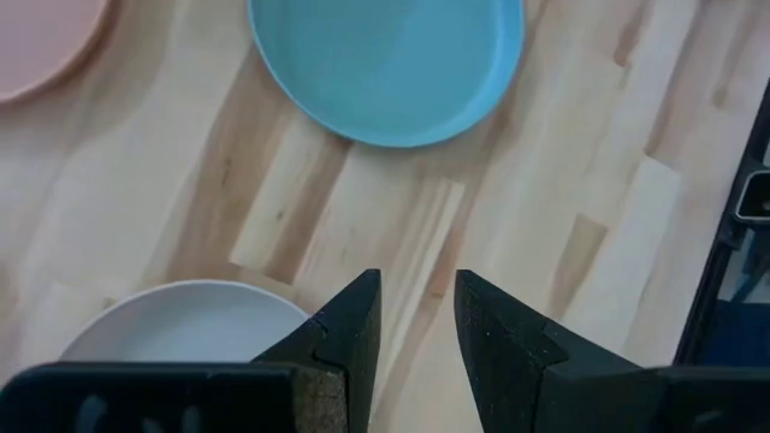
- the teal plate located at (x=394, y=67) distance along gripper axis (millimetres): 200
- the teal plate located at (x=394, y=67) offset left or right (millimetres; use signs: + is right): -6
- the teal plate located at (x=394, y=67) vertical misalignment, end effector frame (millimetres; use signs: + is up): 63
